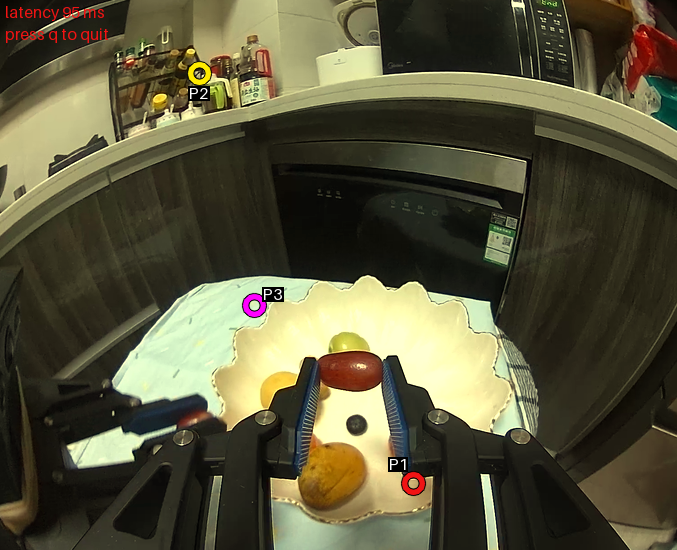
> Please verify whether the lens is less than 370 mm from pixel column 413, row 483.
yes
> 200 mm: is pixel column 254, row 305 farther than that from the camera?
yes
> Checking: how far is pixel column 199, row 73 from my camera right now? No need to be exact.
Depth: 735 mm.
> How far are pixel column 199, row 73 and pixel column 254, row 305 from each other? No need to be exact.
Just about 937 mm.
